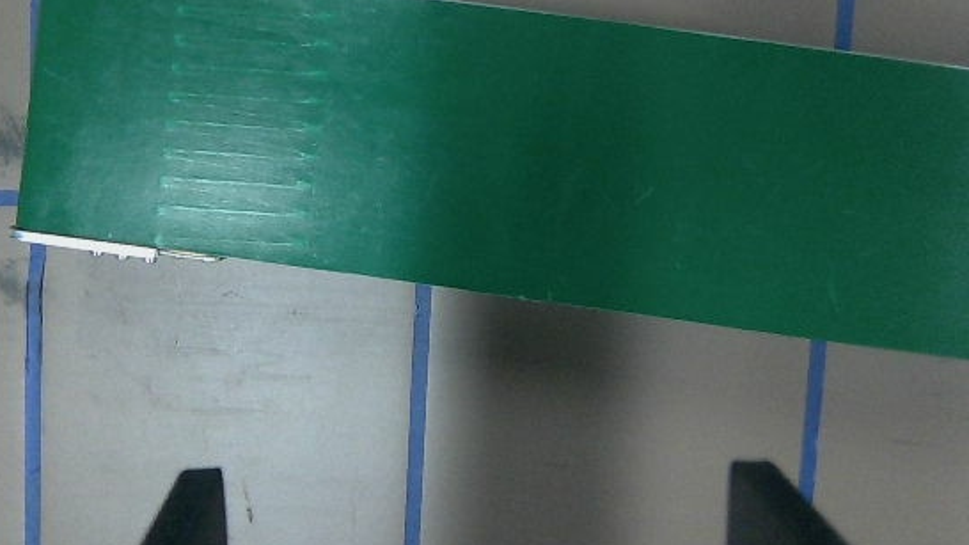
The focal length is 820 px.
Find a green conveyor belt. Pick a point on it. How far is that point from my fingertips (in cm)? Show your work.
Where the fingertips would meet: pixel (469, 482), depth ≈ 16.0 cm
Green conveyor belt: pixel (540, 157), depth ≈ 42.9 cm
Ahead = object depth − fingertip depth = 42.9 − 16.0 = 26.9 cm
Right of the fingertips ≈ 5.7 cm
Down from the fingertips ≈ -7.2 cm
Straight-line distance = √(ahead² + right² + down²) = √(26.9² + 5.7² + (-7.2)²) = 28.4 cm
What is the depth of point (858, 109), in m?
0.427
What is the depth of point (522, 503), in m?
0.510
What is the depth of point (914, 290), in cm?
42.8
